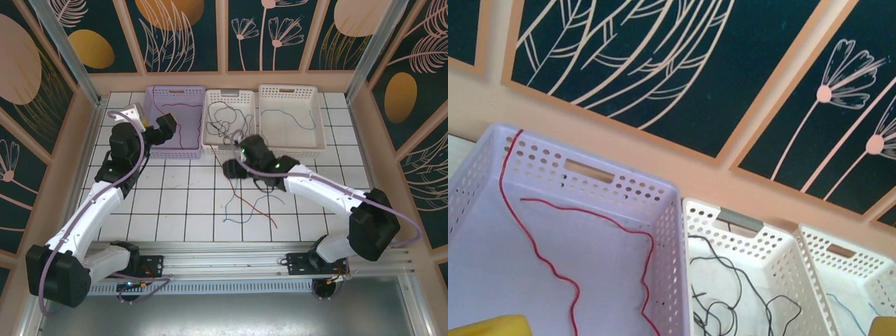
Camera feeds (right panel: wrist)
the basket at (472, 259) horizontal offset from tool tip	Left: 24.3 cm
gripper advance needed to reach the basket at (472, 259)	23.2 cm
